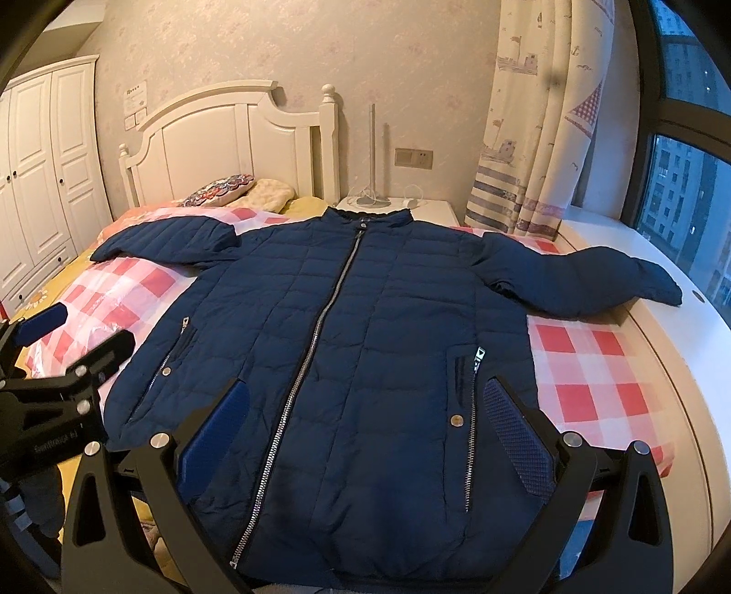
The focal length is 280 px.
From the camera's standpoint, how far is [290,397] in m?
0.26

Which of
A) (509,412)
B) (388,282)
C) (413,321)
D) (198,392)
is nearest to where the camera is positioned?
(509,412)

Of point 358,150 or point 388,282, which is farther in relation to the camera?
point 358,150

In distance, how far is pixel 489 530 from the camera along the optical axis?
15.2cm

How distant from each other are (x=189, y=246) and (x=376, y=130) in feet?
3.29

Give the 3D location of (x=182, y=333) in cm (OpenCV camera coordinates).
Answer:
(-25.9, 4.3, 33.2)

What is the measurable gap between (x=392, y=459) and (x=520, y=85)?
111.6 cm

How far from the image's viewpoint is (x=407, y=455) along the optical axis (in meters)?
0.21

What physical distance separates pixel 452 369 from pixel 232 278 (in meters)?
0.37

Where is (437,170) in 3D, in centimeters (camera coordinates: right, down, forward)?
(32.6, -61.8, 119.4)

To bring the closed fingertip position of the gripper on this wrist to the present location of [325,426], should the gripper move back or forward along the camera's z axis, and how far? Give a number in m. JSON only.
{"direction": "forward", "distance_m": 0.108}

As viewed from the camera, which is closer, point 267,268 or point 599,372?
point 599,372

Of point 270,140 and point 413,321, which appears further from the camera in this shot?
point 270,140

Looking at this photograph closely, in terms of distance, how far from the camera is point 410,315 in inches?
13.51

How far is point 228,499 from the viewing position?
0.18m

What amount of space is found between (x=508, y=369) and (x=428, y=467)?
0.456 feet

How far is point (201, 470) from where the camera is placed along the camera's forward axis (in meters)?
0.07

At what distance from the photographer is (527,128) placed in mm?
689

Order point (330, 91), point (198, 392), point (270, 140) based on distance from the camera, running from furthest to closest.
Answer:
point (270, 140), point (330, 91), point (198, 392)

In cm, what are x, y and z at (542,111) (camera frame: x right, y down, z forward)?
(50.1, -54.5, 55.0)

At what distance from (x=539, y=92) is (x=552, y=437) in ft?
3.04

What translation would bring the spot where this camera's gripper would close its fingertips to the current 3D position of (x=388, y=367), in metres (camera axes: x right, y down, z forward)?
(0.020, 0.031, 0.158)

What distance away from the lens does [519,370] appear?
0.886 feet

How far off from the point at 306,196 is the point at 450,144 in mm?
732

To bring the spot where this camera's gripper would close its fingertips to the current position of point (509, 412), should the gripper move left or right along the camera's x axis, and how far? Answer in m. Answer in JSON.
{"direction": "right", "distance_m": 0.050}

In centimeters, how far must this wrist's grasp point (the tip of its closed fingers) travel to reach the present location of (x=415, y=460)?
13.4

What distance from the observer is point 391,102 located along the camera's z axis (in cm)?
102.3
